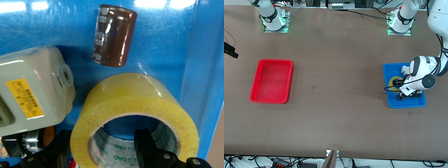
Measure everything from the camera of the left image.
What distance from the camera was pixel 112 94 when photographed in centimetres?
10.1

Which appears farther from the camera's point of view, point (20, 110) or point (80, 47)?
point (80, 47)

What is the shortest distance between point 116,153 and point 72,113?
68mm

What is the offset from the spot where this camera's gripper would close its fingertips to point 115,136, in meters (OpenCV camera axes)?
(0.014, 0.002, 0.009)

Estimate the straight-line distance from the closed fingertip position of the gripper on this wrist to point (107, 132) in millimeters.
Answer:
7

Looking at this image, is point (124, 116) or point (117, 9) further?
point (124, 116)

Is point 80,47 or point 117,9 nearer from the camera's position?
point 117,9

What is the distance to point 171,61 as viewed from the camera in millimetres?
134

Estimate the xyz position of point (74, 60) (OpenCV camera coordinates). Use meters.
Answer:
(-0.037, -0.024, 0.131)

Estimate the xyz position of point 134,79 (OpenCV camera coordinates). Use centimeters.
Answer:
(1.9, -0.5, 12.0)

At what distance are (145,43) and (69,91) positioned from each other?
8.2 cm

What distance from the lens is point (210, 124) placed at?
134mm

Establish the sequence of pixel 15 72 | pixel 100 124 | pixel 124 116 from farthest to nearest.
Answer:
pixel 124 116 → pixel 100 124 → pixel 15 72

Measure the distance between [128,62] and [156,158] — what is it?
0.086m

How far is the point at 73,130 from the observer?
106mm

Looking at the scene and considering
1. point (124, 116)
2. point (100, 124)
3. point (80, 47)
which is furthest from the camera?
point (124, 116)

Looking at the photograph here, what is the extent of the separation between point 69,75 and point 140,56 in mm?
69

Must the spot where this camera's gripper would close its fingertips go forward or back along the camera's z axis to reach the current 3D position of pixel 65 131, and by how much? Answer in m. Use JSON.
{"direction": "back", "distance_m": 0.018}

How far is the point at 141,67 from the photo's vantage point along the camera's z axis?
136mm

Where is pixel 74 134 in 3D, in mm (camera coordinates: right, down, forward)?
(-31, 39, 107)

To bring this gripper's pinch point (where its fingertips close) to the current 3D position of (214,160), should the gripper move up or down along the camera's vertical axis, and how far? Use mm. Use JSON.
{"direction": "down", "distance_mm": 44}

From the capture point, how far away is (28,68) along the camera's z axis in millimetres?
82

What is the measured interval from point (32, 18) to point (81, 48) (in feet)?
0.156

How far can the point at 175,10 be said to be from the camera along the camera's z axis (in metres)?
0.114

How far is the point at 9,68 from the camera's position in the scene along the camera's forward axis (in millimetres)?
81

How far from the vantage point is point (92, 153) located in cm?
12.2

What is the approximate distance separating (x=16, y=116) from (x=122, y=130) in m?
0.114
